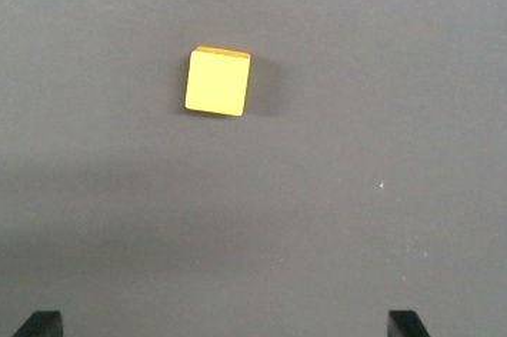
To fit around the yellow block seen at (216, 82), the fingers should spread 4.9 cm.
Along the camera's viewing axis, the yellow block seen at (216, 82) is 47.2 cm out.
